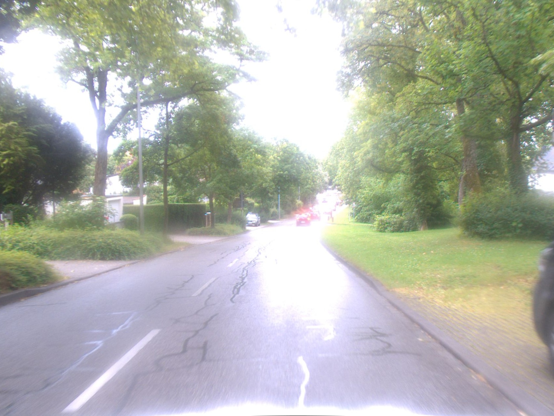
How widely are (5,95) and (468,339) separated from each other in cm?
2454

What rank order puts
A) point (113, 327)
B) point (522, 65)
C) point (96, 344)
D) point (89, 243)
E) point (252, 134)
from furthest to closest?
1. point (252, 134)
2. point (89, 243)
3. point (522, 65)
4. point (113, 327)
5. point (96, 344)

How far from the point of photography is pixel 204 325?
755 centimetres

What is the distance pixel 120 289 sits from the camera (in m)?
11.8

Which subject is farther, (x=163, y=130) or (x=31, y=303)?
(x=163, y=130)

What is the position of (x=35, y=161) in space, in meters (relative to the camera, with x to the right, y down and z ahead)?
(-11.22, -2.08, 26.35)

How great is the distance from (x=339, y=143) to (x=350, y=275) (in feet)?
170

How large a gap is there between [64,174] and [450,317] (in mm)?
26049

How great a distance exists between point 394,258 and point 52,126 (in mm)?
18101

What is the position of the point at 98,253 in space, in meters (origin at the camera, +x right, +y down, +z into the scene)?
(-6.22, 1.50, 19.74)

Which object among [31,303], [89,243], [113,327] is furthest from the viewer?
[89,243]

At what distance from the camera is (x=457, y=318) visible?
7982mm

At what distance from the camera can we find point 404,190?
42.4 metres

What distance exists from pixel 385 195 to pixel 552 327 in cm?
4373

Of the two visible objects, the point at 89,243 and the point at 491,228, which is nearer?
the point at 491,228

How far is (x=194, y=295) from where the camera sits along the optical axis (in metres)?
10.3

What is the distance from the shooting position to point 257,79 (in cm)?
2505

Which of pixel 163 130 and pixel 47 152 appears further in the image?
pixel 163 130

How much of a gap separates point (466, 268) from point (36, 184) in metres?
24.2

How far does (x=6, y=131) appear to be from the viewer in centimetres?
2382

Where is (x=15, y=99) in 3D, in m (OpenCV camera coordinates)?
(-12.98, -5.12, 28.17)

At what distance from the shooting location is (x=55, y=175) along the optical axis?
31.4 m

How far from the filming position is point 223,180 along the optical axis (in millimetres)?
43044
